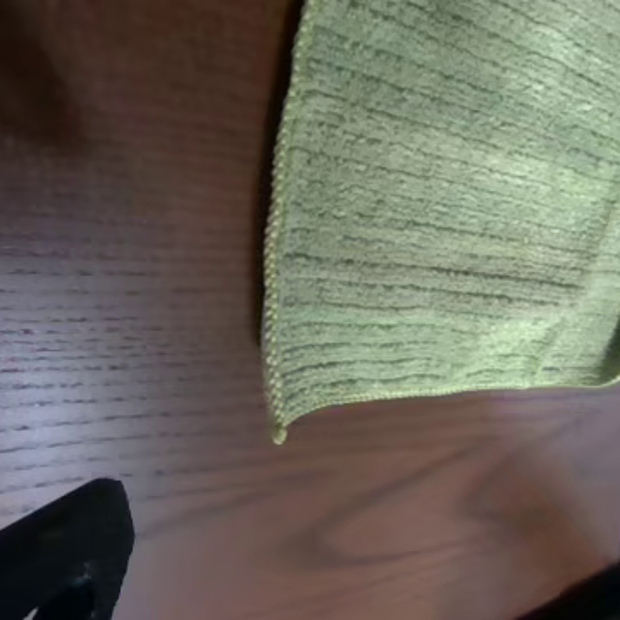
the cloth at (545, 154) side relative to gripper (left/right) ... right
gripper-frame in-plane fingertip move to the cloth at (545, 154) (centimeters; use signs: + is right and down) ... 6.1, -3.5
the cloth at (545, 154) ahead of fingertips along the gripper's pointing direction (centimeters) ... 13.1
